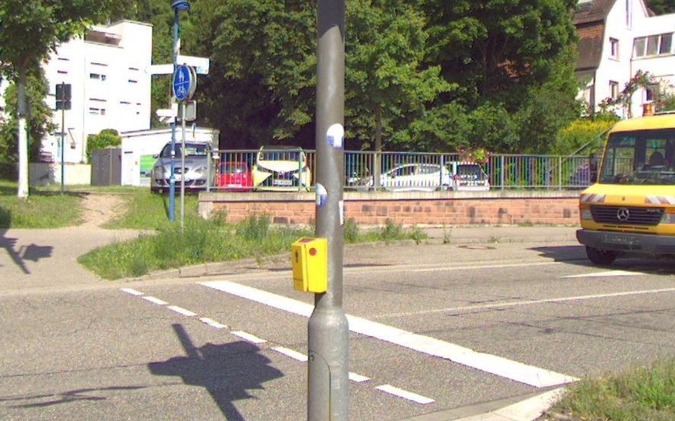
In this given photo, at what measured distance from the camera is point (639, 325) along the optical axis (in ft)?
25.5

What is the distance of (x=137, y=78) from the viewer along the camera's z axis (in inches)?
2386

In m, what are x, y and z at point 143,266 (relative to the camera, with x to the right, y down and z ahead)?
(-2.68, 0.75, 10.16)

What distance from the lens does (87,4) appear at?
16490 millimetres

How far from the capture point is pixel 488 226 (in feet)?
59.7

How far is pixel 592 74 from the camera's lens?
44.4m

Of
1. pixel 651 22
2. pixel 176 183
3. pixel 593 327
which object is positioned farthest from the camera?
pixel 651 22

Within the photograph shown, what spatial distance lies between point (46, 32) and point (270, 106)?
26.7m

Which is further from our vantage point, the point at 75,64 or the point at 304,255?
the point at 75,64

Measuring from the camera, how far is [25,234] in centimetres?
1218

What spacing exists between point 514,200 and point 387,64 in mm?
5527

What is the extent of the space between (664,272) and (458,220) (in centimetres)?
776

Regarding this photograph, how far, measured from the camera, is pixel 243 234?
41.0 feet

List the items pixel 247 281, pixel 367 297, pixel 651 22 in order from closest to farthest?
pixel 367 297 < pixel 247 281 < pixel 651 22

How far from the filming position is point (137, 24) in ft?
198

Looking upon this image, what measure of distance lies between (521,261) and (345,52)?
11.1 metres

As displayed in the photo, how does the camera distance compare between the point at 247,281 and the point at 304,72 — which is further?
the point at 247,281

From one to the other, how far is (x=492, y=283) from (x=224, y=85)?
36.9 m

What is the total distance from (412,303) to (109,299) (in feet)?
10.8

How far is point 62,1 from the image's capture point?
50.8ft

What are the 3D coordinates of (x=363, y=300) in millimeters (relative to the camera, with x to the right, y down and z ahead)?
(259, 942, 8445)

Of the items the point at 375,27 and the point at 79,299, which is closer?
the point at 79,299

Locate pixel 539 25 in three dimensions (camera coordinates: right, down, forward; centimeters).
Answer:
(903, -811, 3536)
